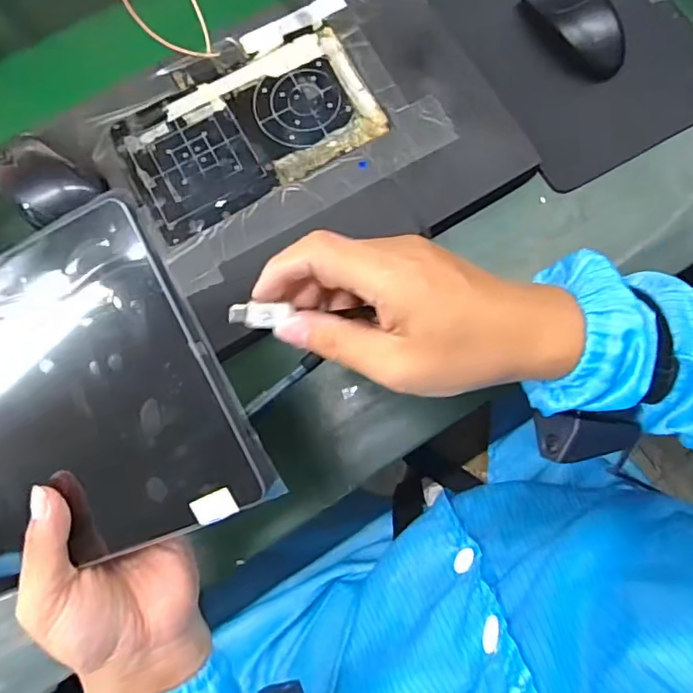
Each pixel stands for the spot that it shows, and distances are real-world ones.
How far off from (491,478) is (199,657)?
1.099 feet

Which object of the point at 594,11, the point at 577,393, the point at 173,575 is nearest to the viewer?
the point at 577,393

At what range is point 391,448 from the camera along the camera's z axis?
1.490ft

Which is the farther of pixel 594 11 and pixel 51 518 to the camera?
pixel 594 11

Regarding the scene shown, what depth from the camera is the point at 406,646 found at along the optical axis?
417 mm

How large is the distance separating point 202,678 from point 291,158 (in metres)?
0.373

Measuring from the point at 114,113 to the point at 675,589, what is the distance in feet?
1.788

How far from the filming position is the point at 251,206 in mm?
462

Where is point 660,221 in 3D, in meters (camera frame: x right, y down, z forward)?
(0.276, -0.111, 0.444)

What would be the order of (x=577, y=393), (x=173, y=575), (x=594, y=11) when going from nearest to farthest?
(x=577, y=393), (x=173, y=575), (x=594, y=11)

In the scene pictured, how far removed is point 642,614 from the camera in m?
0.295

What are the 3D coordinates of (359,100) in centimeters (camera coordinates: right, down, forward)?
(1.3, -21.5, 46.0)

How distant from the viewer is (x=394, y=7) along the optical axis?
1.554ft

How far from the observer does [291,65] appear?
1.560ft

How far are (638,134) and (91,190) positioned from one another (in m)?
0.472

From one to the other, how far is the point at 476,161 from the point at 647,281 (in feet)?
0.577

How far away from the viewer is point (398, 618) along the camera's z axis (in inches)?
17.55

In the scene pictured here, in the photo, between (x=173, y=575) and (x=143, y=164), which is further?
(x=143, y=164)

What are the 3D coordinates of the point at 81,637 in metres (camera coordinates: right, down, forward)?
(-0.134, 0.149, 0.328)

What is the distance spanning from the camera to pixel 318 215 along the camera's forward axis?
447 mm

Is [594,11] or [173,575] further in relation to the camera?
[594,11]

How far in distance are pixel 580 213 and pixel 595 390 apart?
9.32 inches

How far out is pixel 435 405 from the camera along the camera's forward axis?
0.455m
